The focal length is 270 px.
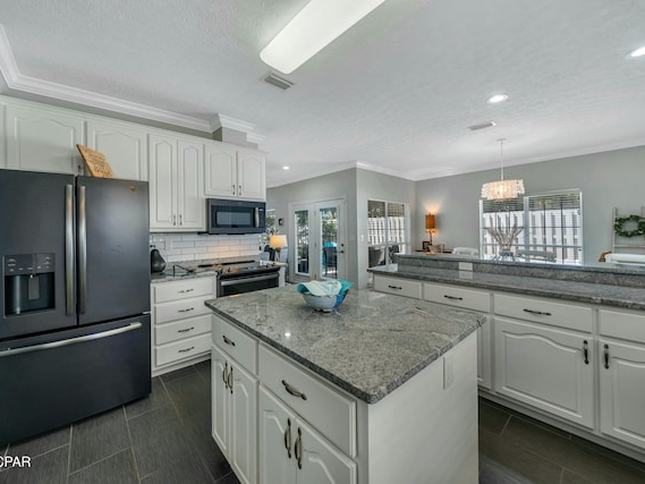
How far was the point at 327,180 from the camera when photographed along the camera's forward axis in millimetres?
5789

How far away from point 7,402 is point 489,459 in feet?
9.61

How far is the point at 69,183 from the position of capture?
1.76 meters

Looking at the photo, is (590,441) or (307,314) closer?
(307,314)

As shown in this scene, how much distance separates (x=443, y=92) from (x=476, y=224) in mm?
3904

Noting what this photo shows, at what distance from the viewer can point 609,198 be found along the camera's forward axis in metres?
4.44

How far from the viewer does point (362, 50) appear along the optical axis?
1.98m

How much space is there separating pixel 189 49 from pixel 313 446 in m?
2.45

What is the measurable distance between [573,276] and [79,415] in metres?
3.68

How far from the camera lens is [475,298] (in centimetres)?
214

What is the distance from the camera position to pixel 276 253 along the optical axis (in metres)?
6.60

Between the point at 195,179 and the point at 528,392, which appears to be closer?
the point at 528,392

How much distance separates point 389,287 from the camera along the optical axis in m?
2.69

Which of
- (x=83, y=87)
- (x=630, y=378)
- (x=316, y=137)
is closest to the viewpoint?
(x=630, y=378)

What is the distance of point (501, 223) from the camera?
557cm

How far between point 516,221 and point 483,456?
494cm

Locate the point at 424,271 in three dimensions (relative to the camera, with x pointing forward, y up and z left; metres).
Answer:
(2.72, -0.29, -0.99)

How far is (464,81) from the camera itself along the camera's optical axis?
245cm

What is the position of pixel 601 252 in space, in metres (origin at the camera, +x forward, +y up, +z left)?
(4.50, -0.16, -4.39)

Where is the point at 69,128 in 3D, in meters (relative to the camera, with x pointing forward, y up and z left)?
(2.21, 0.96, 2.15)

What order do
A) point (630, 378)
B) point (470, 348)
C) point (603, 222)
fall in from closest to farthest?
point (470, 348)
point (630, 378)
point (603, 222)

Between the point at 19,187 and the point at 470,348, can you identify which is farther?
the point at 19,187

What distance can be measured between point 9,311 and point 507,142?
565 centimetres
